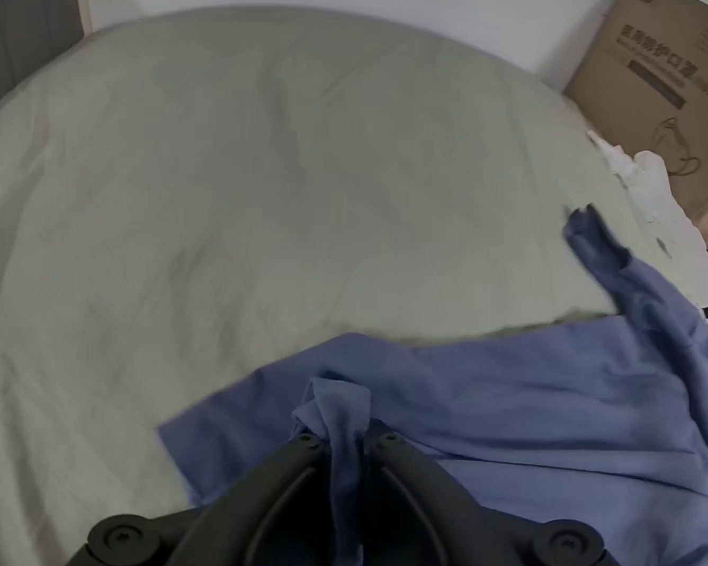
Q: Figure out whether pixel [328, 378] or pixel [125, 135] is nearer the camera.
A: pixel [328, 378]
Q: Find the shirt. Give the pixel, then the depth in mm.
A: [527, 414], 130 millimeters
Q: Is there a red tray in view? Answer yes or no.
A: no
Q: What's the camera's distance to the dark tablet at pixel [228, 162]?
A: This photo doesn't show any dark tablet.
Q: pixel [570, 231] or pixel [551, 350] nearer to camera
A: pixel [551, 350]
